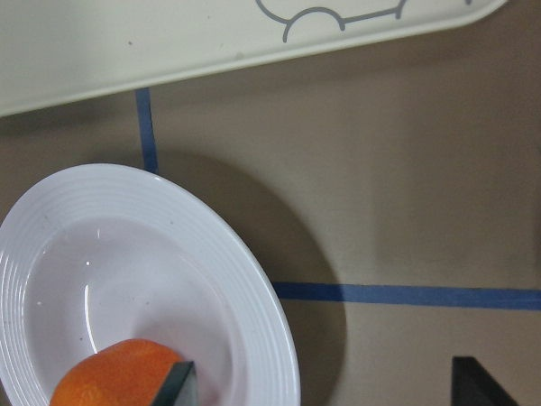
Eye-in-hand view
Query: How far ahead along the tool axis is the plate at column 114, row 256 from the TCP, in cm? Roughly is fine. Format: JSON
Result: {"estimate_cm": 10}
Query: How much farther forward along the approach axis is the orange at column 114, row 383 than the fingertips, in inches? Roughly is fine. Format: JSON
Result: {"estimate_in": 2}
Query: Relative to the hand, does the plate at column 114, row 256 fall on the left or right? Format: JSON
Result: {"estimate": "left"}
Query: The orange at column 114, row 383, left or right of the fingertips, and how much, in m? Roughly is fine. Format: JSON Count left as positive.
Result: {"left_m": 0.10}
